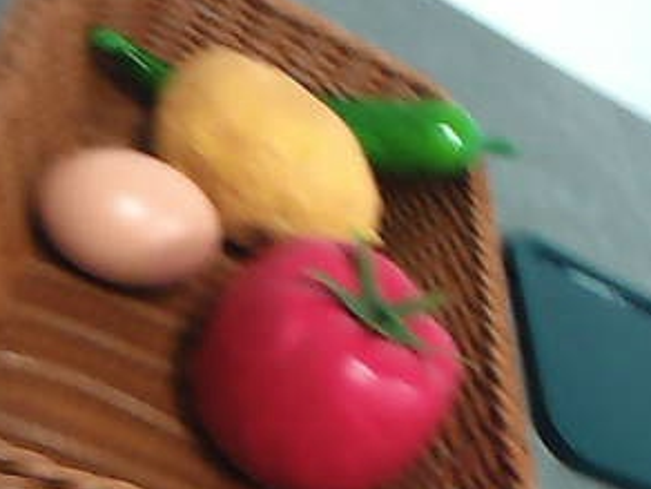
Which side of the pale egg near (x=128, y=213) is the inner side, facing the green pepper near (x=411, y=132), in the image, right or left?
right
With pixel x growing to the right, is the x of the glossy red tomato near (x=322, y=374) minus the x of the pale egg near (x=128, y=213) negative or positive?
positive
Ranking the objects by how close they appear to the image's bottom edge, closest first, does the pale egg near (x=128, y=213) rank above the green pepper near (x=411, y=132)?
yes
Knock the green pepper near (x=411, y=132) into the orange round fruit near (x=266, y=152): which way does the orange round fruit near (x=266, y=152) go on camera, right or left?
left
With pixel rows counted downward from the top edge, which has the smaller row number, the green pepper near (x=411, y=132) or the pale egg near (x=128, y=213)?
the green pepper
